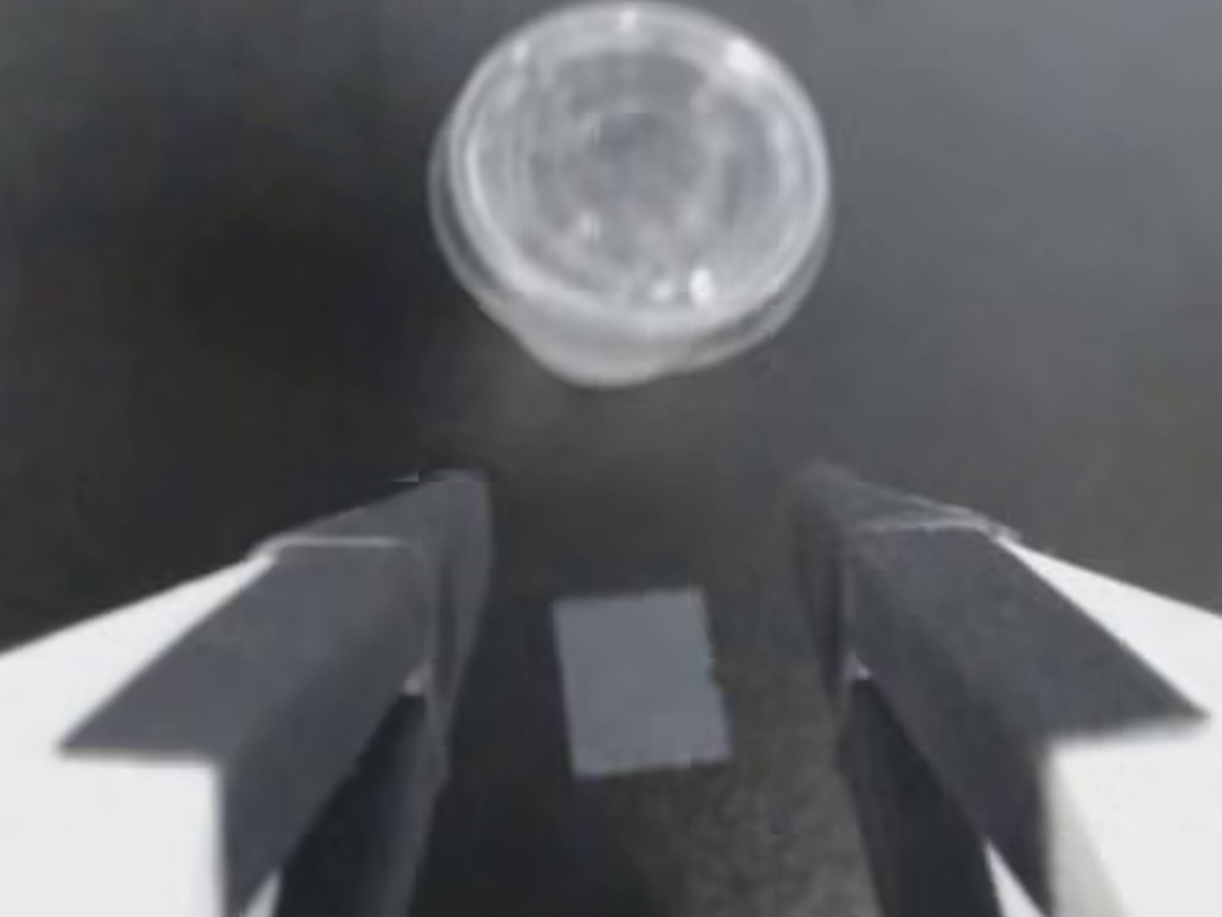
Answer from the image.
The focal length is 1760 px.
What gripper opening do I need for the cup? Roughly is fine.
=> roughly 5 cm
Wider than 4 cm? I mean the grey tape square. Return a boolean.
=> false
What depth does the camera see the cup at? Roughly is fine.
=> roughly 22 cm
